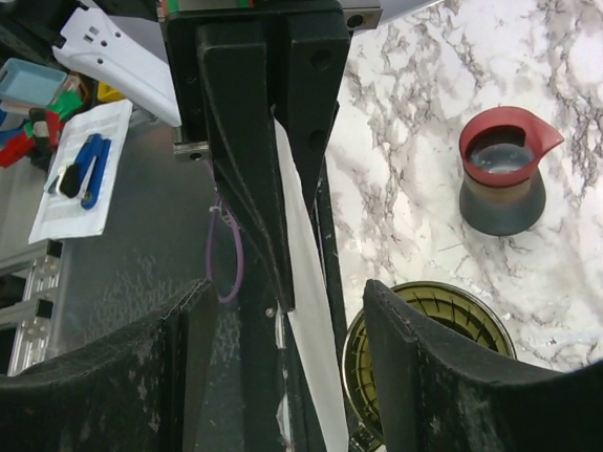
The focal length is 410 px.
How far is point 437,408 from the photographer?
0.209 ft

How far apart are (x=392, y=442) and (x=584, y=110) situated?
52.5cm

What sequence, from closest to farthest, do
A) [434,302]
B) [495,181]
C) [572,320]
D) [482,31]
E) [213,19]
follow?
[213,19]
[434,302]
[495,181]
[572,320]
[482,31]

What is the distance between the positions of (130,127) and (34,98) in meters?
1.73

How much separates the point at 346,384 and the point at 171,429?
0.20 metres

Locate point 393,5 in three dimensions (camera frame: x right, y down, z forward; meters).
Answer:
(0.152, -0.363, 0.679)

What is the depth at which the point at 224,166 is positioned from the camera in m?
0.19

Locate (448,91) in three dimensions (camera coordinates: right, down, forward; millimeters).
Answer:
(202, -184, 564)

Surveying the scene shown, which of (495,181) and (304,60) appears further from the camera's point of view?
(495,181)

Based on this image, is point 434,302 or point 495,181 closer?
point 434,302

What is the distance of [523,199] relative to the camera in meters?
0.41

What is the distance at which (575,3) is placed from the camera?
53.6cm

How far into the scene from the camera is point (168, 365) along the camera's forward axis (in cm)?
9.4

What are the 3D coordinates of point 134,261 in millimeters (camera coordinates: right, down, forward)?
(-277, 59, 682)

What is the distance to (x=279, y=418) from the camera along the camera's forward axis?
0.48 m

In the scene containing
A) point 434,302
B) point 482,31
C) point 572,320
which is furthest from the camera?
point 482,31

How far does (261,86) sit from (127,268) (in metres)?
0.62

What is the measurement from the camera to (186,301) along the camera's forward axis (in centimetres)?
11.6

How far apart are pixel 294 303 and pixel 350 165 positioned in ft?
1.38

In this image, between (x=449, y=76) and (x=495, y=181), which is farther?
(x=449, y=76)

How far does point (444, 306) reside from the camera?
27.2 centimetres

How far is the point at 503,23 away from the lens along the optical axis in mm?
570

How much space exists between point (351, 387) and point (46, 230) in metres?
0.77
